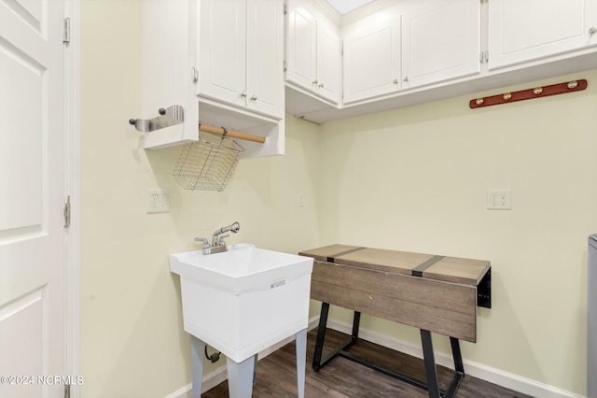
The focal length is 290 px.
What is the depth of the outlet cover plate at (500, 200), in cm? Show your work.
Edges: (486, 200), (511, 199)
True size ≈ 16.3 cm
Size in the image = √((511 − 486)² + (200 − 199)²) = 25 px
Distance from the camera = focal length × true size ÷ size in the image = 290 × 16.3 ÷ 25 = 189.1 cm
